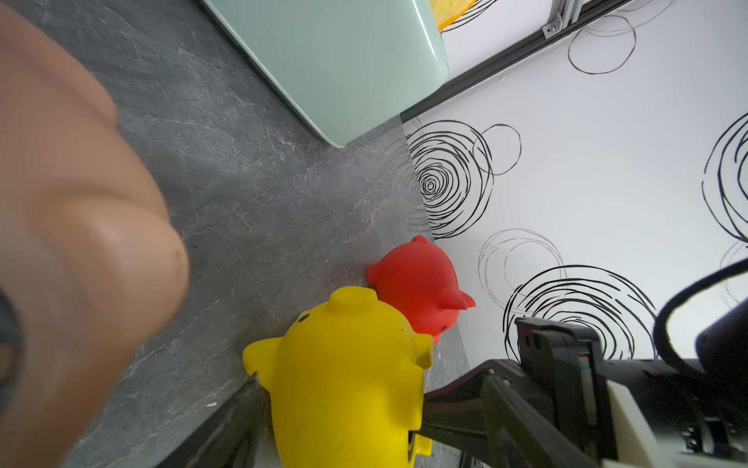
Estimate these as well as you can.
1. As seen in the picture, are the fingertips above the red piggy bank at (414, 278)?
no
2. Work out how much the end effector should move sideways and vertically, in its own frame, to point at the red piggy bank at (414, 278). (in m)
0.05 metres right; 0.09 metres down
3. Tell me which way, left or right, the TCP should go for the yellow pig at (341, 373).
left
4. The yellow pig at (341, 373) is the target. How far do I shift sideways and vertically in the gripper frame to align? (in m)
0.02 metres left; 0.03 metres down
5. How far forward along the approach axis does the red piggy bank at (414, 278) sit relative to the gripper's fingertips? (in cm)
19 centimetres
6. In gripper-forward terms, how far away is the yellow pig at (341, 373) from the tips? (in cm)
3 centimetres
